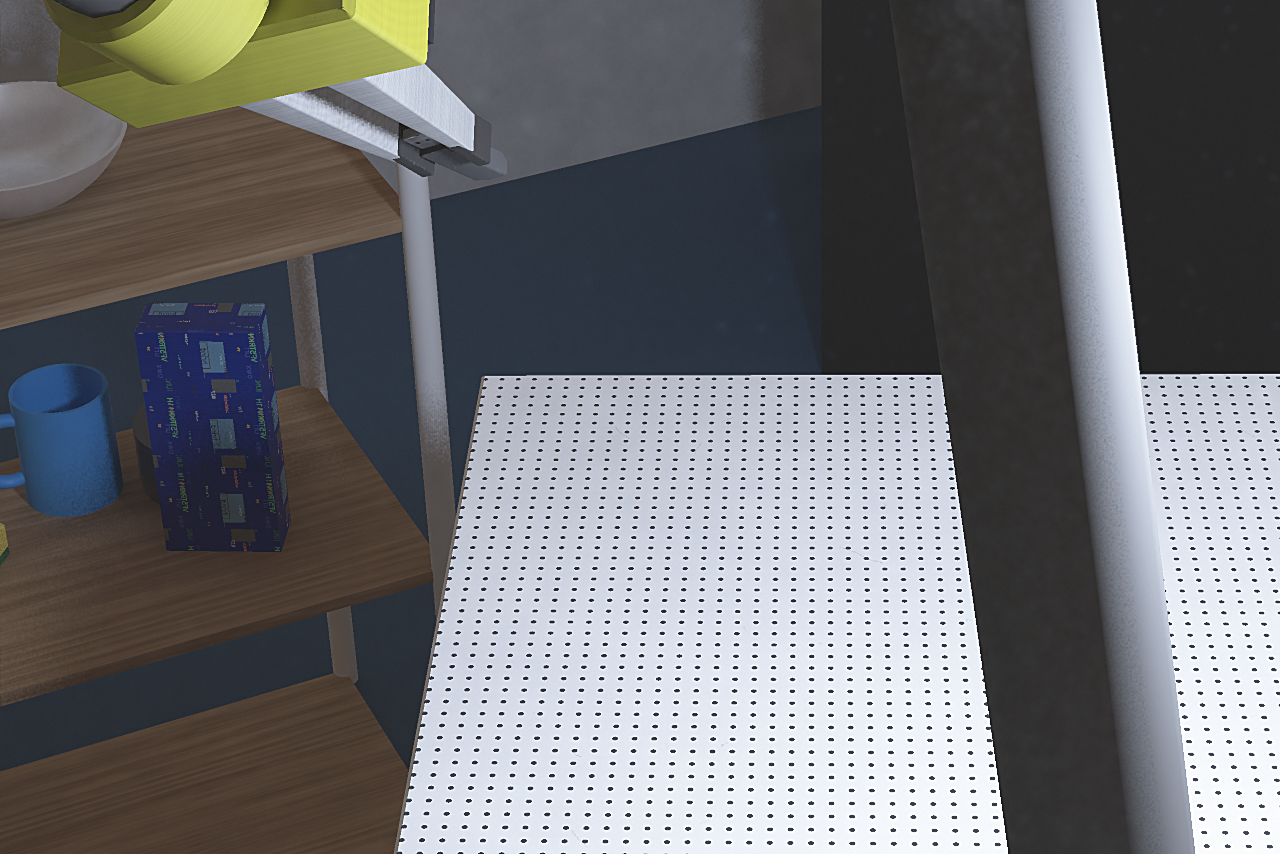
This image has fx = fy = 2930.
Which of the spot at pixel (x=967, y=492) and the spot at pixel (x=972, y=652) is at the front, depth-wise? the spot at pixel (x=967, y=492)
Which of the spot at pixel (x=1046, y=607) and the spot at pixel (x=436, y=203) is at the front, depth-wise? the spot at pixel (x=1046, y=607)
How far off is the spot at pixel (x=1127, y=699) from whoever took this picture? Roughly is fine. 860 millimetres
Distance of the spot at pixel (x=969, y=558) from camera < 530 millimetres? nope
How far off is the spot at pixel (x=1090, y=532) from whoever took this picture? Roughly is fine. 840 millimetres
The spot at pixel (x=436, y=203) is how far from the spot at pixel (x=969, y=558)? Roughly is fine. 2282 millimetres
